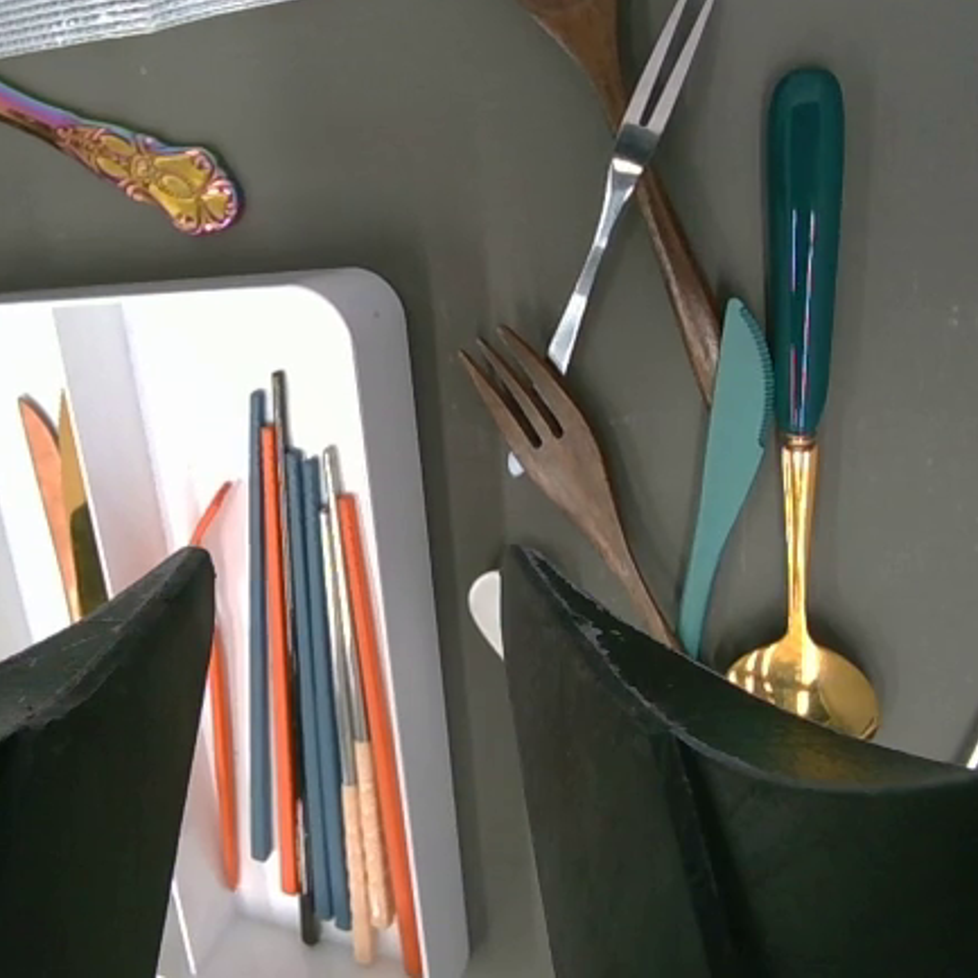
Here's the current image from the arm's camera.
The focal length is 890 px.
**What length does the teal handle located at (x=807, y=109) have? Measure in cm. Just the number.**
8.4

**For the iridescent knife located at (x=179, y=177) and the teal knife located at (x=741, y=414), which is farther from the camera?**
iridescent knife

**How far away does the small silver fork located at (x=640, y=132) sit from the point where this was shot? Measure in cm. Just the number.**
20.9

